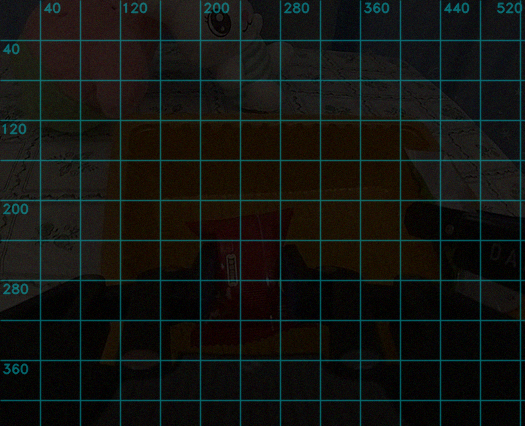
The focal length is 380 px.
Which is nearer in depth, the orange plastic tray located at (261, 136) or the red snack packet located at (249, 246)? The red snack packet.
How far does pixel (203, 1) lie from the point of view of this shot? 31.9 centimeters.
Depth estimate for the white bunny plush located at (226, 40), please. 34.2 centimeters.
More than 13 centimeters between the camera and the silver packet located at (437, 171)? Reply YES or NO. YES.
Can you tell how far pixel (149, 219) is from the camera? 26.8 centimeters.
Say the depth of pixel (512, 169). 42.3 centimeters.
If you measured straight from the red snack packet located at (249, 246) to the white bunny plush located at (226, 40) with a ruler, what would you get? 27.0 centimeters.
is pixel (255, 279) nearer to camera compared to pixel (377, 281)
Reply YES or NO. YES.
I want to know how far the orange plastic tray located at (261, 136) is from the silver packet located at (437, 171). 14.1 centimeters.
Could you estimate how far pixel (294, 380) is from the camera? 6.0 centimeters.
